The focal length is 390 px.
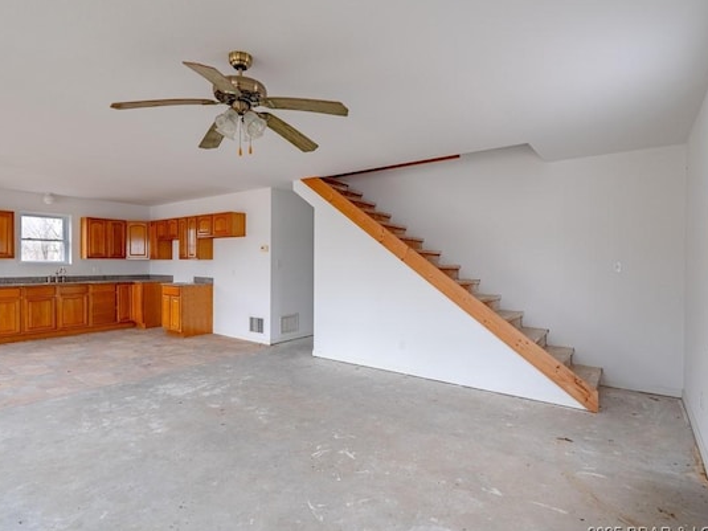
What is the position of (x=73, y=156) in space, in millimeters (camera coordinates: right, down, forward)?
(-3215, -1242, 4452)

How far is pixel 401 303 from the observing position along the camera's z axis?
4.77 metres

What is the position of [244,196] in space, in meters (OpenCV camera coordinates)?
(-1.87, -1.17, 6.63)

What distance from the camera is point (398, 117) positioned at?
10.6 ft

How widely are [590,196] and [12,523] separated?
5.39 m

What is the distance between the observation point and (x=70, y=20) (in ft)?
6.30

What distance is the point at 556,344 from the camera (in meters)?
4.54

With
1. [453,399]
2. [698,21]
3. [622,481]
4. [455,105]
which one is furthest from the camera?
[453,399]

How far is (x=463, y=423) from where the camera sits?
3.26m

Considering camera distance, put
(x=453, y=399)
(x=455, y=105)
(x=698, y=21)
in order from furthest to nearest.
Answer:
(x=453, y=399) → (x=455, y=105) → (x=698, y=21)

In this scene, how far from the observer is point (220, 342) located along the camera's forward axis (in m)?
6.42

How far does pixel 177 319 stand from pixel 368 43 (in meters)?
6.07

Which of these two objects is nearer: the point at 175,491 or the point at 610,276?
the point at 175,491

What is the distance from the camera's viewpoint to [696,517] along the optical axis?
2.06 metres

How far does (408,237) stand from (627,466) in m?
3.50

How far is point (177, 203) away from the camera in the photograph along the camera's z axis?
795 cm

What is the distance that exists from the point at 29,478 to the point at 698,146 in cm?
532

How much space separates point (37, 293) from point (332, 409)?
19.8 feet

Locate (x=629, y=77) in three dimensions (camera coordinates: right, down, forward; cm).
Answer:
(177, -121, 251)

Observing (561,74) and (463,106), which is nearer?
(561,74)

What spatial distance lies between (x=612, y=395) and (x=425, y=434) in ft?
7.52

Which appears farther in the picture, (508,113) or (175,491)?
(508,113)

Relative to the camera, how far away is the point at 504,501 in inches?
85.8
